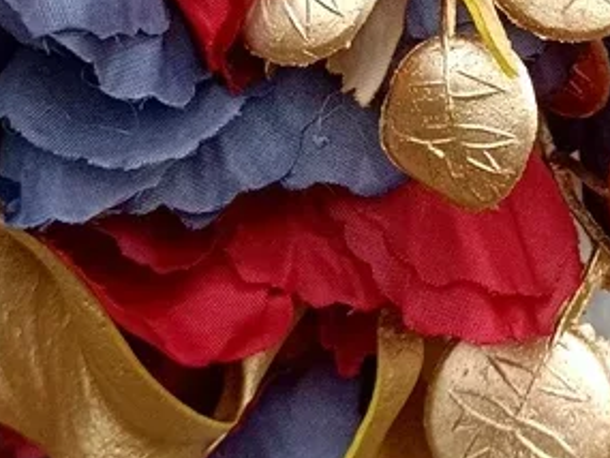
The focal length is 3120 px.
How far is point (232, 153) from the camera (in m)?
0.386
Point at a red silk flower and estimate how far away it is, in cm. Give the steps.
Position in the image: (334, 268)
Edge pixels: (69, 264), (576, 253)
Size in the image = sqrt((576 - 69)^2 + (264 - 253)^2) = 507 px
Real size ≈ 6.4 cm
Distance from the camera = focal length * real size / size in the image = 3120 * 6.4 / 507 = 39.4 cm
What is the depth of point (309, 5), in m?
0.380
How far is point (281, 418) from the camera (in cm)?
41.5
